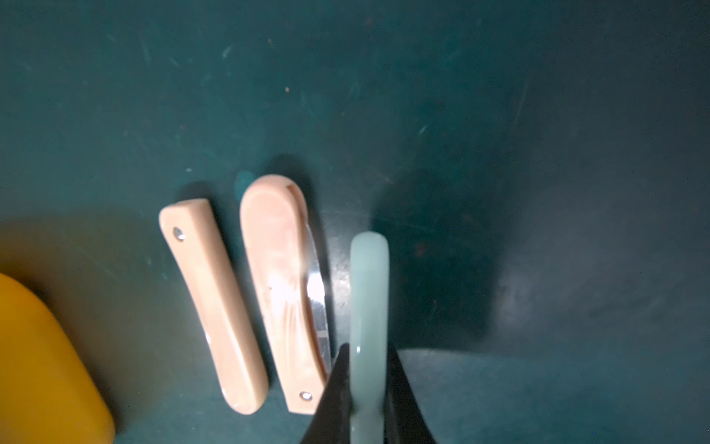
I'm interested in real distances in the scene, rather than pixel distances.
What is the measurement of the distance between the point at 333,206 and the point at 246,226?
3.1cm

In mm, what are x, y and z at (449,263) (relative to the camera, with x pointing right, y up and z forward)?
(31, -14, 83)

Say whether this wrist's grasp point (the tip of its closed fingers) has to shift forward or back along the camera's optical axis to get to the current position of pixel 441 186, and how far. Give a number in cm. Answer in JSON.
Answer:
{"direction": "back", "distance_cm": 1.9}

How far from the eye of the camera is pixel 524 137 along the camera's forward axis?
6.8cm

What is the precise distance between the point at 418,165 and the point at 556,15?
0.147 feet

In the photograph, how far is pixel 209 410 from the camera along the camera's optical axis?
0.144 meters

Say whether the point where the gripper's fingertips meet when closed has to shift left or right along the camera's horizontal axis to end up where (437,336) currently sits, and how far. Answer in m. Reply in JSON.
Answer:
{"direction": "right", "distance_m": 0.030}

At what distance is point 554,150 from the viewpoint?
0.221ft

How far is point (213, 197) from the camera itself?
0.097 metres

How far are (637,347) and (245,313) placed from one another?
14.0cm

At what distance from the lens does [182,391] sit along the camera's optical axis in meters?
0.144

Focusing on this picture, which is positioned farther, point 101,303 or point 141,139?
point 101,303

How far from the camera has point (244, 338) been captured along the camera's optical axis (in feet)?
0.358

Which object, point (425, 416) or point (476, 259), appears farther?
point (425, 416)

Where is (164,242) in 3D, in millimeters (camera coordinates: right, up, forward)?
(-86, -10, 112)

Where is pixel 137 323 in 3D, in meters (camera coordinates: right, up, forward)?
(-0.118, -0.052, 0.134)

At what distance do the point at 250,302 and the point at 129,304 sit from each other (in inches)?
2.99

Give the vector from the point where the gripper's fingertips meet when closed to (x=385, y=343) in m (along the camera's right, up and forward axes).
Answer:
(0.008, 0.016, -0.020)

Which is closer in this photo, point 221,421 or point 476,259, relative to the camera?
point 476,259

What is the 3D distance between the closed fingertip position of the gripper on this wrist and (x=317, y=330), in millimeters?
19

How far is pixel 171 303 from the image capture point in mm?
123

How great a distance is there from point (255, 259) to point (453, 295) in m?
0.071

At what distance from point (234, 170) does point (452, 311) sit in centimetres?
9.2

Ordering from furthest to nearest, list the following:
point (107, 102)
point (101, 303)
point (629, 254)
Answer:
1. point (101, 303)
2. point (107, 102)
3. point (629, 254)

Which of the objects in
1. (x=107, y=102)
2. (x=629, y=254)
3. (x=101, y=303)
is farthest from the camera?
(x=101, y=303)

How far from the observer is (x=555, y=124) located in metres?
0.066

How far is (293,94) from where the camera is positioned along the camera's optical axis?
7.9 centimetres
